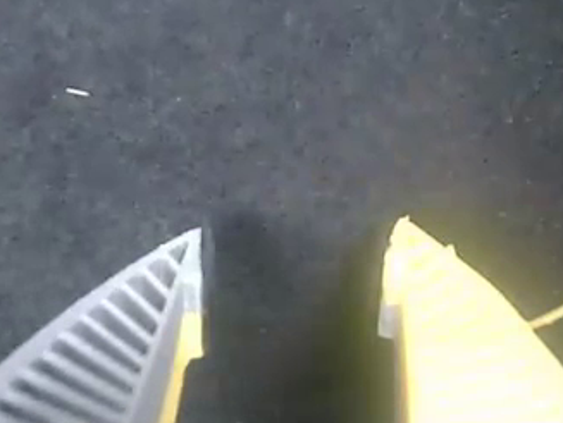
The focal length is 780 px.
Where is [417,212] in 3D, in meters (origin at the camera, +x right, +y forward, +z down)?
(0.023, 0.131, 0.000)

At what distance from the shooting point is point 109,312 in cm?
10.3

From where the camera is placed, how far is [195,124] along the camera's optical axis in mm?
122

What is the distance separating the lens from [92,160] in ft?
0.40

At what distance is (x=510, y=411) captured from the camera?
3.48 inches

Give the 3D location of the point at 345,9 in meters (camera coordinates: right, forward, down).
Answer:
(0.010, 0.118, -0.031)

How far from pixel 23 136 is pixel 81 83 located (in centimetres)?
1.2

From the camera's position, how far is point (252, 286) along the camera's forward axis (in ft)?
0.43

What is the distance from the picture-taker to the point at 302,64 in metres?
0.12

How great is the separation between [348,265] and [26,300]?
53 millimetres

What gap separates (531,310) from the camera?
140 millimetres

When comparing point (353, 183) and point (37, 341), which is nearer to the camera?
point (37, 341)

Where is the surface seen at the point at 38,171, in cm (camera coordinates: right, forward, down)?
(-3.8, 12.2, -0.6)

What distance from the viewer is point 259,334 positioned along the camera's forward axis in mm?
136

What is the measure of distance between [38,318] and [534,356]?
78mm

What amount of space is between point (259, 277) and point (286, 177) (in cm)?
1.8

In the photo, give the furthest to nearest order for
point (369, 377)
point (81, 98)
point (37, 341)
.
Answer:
point (369, 377), point (81, 98), point (37, 341)

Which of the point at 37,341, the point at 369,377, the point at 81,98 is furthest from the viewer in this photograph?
the point at 369,377

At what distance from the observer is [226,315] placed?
0.439 feet

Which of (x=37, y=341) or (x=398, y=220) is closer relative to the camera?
(x=37, y=341)

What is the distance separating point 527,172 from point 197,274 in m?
0.06

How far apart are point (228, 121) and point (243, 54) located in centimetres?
1.1
